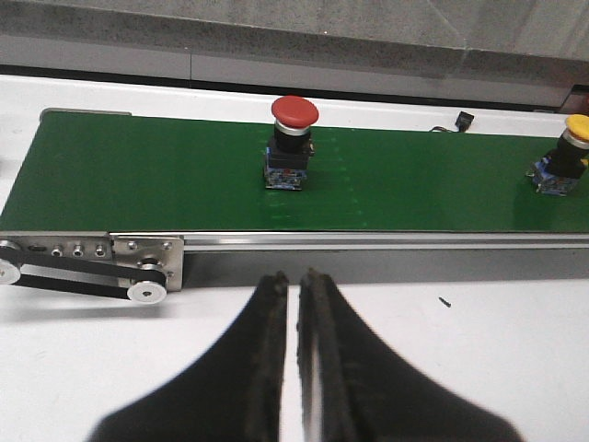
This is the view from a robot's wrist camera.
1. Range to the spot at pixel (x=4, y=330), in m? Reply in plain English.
The z-distance from the camera to the spot at pixel (x=4, y=330) is 0.333 meters.
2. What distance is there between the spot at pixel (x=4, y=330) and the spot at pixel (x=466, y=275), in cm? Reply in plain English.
The distance of the spot at pixel (x=4, y=330) from the spot at pixel (x=466, y=275) is about 40.0 centimeters.
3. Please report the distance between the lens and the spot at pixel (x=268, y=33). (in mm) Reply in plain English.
Along the camera's viewing axis, the spot at pixel (x=268, y=33) is 571 millimeters out.
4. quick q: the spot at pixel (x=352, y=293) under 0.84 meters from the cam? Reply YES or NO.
YES
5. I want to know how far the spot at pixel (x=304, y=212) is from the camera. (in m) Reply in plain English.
Measured from the camera, the spot at pixel (x=304, y=212) is 0.376 meters away.
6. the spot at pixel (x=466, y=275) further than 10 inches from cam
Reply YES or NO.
YES
